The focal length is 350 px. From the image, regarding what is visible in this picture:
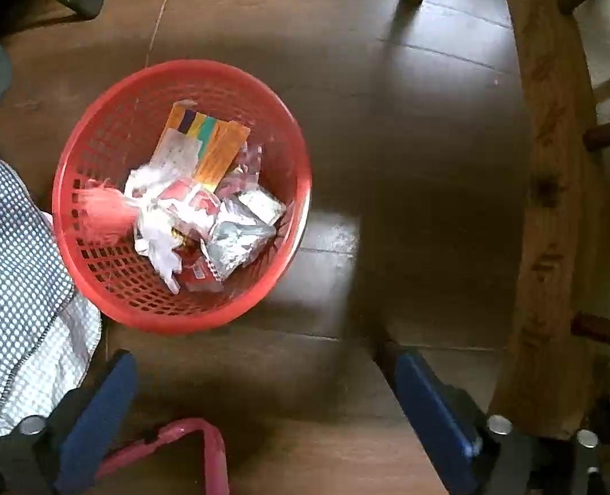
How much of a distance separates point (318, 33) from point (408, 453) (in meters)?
0.602

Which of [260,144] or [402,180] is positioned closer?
[260,144]

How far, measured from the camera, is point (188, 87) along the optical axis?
0.847 feet

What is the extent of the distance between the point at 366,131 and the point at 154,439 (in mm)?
498

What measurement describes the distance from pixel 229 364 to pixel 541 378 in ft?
1.223

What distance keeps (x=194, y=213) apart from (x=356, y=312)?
0.817 feet

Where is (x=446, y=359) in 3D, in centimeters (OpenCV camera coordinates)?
(19.2, 14.6, 42.5)

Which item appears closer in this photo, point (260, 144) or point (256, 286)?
point (256, 286)

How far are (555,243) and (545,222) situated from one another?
13mm

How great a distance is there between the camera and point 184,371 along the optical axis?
421mm

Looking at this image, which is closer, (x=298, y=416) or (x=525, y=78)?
(x=525, y=78)

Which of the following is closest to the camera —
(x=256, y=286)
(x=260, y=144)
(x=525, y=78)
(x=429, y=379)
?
(x=429, y=379)

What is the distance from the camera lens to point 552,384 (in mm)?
114

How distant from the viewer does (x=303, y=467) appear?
1.384 ft

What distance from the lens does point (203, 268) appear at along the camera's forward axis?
0.273 meters

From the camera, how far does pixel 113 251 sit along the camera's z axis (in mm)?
291

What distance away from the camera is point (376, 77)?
0.423m

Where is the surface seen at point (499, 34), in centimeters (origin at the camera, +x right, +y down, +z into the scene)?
(32.3, -34.2, 42.5)

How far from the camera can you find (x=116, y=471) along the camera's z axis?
0.412 metres

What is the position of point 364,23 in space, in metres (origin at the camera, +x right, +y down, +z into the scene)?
(0.092, -0.318, 0.423)

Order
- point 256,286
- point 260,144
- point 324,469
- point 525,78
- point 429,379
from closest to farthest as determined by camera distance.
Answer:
point 429,379 < point 525,78 < point 256,286 < point 260,144 < point 324,469

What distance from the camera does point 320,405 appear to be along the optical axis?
16.65 inches

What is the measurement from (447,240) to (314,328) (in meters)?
0.203
